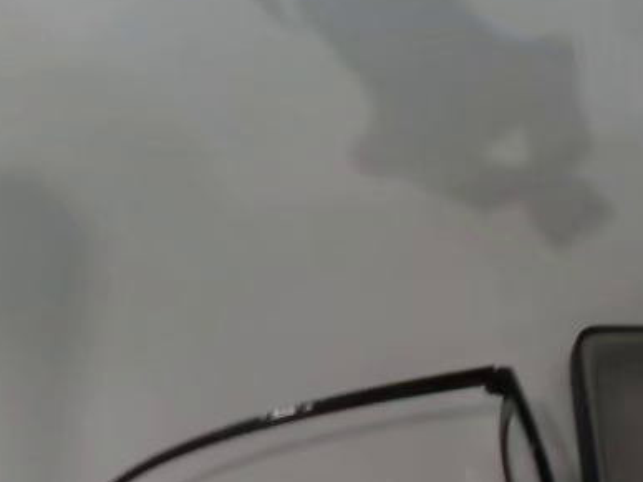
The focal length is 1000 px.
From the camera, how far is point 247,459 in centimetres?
32.3

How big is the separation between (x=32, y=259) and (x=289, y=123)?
10.7cm

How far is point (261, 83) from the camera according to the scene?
400mm

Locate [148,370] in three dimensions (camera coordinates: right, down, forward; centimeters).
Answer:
(-5.8, 4.3, 33.9)

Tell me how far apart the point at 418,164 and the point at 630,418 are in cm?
12.2

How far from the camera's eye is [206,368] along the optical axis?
0.34 metres

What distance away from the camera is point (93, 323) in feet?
1.14

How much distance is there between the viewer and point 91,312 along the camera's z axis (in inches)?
13.76

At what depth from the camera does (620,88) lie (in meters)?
0.40

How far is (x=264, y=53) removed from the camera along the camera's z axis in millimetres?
406

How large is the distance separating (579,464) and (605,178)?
11.2cm

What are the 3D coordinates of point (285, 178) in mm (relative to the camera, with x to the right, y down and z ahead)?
(-13, -24, 378)

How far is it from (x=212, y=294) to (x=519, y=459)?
0.12 metres

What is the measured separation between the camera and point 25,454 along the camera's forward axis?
1.062 ft
